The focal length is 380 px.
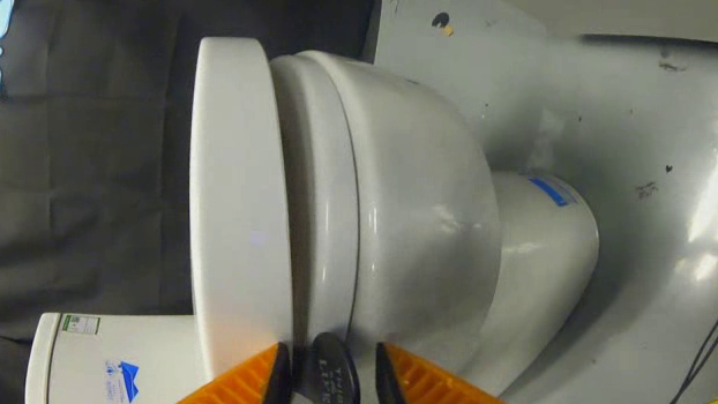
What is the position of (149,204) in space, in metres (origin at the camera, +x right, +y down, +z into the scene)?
(-0.570, 0.013, 0.921)

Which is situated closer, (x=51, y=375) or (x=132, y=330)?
(x=51, y=375)

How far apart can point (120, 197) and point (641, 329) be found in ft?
3.72

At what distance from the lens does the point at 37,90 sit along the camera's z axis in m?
0.70

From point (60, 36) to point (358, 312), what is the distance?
1.10 metres

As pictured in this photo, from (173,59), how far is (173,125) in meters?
0.20

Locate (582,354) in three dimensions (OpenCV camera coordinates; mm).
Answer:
(274, 214, 367)

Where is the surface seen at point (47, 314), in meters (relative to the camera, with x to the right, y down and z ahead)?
(-0.489, 0.213, 0.423)

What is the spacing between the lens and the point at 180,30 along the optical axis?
2.643ft

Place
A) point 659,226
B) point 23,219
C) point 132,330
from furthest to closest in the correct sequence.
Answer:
point 23,219 → point 132,330 → point 659,226

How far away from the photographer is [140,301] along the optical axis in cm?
98.2

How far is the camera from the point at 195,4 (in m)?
0.79

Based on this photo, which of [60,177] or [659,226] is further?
[60,177]

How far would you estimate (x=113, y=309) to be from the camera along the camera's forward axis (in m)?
0.96

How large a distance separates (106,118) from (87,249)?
17.36 inches

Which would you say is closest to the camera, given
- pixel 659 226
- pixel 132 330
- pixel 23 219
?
pixel 659 226

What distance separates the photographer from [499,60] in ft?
1.71

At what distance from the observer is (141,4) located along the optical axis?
0.74 metres

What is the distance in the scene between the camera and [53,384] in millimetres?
323

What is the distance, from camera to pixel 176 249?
983mm

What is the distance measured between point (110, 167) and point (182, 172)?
209 millimetres

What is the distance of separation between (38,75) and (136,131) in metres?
0.36

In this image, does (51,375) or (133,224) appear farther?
(133,224)
